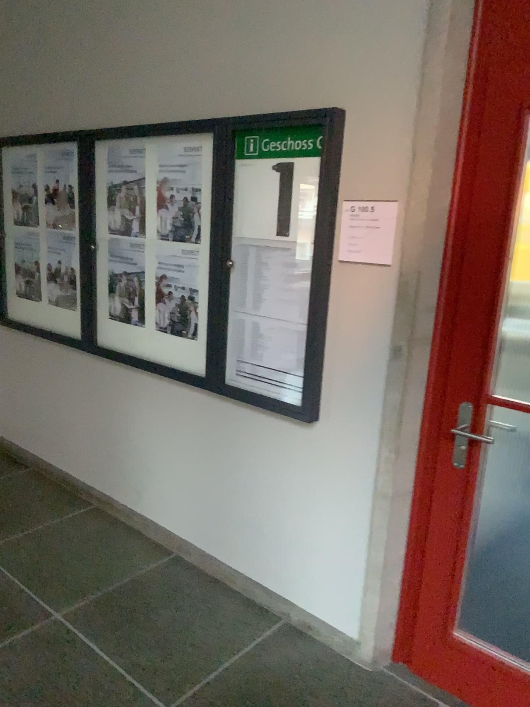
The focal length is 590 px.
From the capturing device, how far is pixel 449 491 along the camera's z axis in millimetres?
2008

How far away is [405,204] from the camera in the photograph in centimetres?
190

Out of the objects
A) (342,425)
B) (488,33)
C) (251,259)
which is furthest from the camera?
(251,259)

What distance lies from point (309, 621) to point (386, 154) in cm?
182

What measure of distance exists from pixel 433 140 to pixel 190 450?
5.63 feet

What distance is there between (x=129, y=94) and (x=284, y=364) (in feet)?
4.90

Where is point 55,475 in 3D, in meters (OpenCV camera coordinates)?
(-1.27, 0.79, 3.56)

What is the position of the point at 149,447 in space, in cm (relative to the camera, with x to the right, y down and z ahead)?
(-59, 52, 298)

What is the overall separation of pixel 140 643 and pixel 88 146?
2.32 metres

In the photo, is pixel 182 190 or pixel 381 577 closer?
pixel 381 577

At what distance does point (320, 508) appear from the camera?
2.30 metres

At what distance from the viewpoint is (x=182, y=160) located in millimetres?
2564

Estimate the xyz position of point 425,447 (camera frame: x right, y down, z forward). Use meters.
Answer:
(0.57, 0.36, 2.06)

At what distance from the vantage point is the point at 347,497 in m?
2.21

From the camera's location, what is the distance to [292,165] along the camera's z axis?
86.0 inches

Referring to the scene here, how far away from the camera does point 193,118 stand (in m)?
2.49

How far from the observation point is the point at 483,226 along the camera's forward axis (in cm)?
181

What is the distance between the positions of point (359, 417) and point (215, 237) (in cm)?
97

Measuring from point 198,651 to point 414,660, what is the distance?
0.81m

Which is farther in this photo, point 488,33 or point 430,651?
point 430,651

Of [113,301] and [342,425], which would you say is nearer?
[342,425]

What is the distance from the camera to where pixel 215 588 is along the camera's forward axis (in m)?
2.60

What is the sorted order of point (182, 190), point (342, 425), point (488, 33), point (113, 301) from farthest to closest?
point (113, 301), point (182, 190), point (342, 425), point (488, 33)
